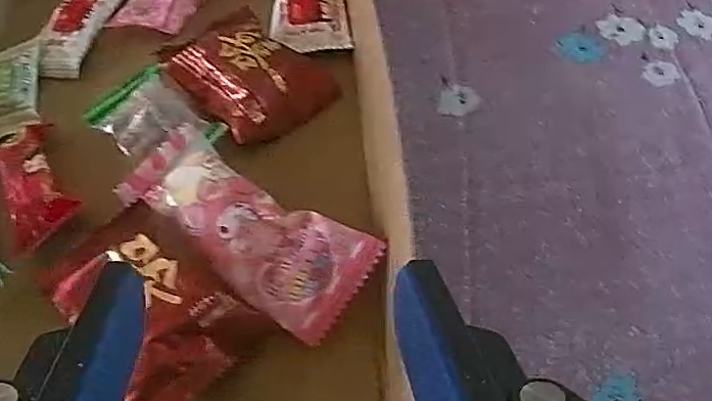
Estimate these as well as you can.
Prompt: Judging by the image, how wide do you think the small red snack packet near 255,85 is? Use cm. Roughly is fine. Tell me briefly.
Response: Around 6 centimetres, I'd say.

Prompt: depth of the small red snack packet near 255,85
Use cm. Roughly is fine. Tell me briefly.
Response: 26 centimetres from the camera.

